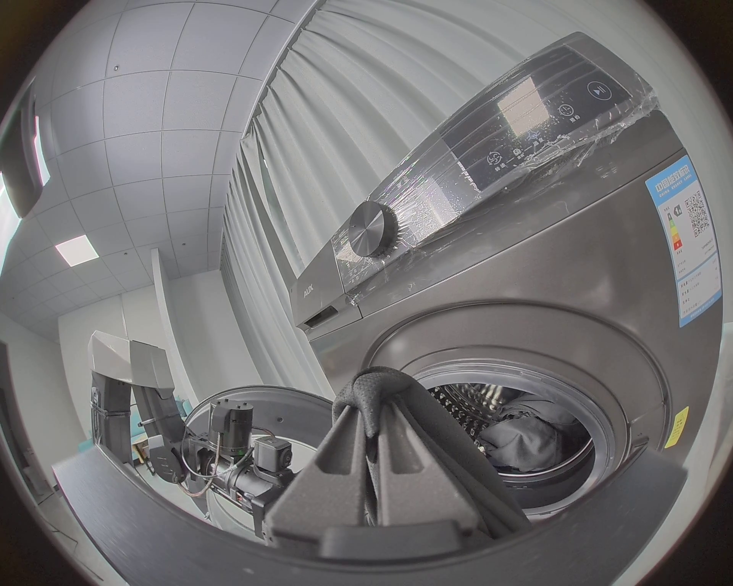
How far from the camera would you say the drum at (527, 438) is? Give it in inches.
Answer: 9.5 in
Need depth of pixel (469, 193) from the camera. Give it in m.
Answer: 0.131 m
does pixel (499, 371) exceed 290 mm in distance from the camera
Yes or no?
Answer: No
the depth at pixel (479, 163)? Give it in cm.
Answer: 12.0 cm
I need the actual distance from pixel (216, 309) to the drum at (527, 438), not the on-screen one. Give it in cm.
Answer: 447.1 cm
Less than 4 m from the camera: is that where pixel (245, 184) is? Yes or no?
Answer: Yes
